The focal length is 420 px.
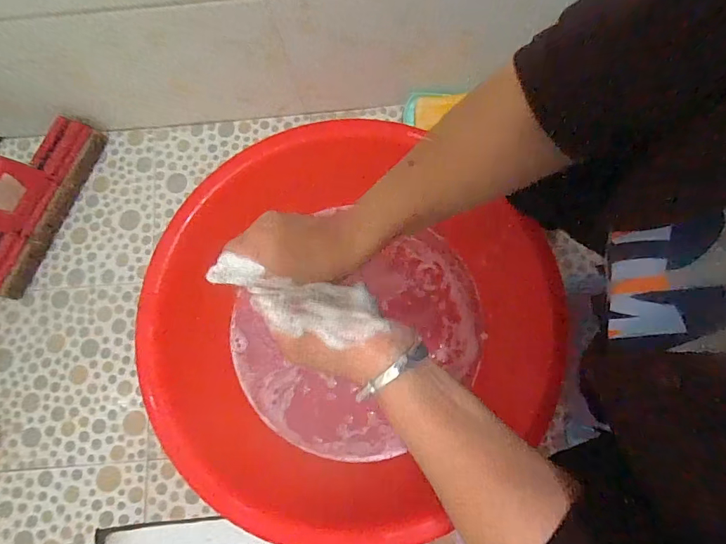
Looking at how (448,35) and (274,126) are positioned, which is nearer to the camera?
(448,35)

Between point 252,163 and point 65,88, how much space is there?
36.0 centimetres

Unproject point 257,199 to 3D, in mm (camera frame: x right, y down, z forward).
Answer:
(-151, -105, 610)

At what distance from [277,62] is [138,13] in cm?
19.1

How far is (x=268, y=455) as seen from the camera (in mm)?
596

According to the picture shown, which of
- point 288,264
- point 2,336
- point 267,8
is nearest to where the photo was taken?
point 288,264

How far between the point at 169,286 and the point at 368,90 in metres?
0.454

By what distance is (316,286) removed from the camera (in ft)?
1.064

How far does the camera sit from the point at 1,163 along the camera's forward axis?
0.656 meters

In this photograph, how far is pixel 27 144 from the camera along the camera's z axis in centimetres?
80.1

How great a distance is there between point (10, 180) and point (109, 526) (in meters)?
0.557

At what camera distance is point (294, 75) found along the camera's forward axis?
685 mm

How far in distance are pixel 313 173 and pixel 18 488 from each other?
2.239ft

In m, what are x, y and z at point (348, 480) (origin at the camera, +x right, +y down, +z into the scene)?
(-0.020, 0.295, 0.603)

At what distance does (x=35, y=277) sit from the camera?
0.765 metres

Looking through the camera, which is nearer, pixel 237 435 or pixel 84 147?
pixel 237 435

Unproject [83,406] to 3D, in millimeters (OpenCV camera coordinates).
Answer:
(-462, 222, 718)

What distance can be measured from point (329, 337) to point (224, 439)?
368mm

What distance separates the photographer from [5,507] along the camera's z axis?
27.04 inches

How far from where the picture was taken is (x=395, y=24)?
59.5 centimetres

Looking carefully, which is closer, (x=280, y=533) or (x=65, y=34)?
(x=280, y=533)

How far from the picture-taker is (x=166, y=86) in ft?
2.275

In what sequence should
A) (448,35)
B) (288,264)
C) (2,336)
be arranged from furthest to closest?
(2,336)
(448,35)
(288,264)
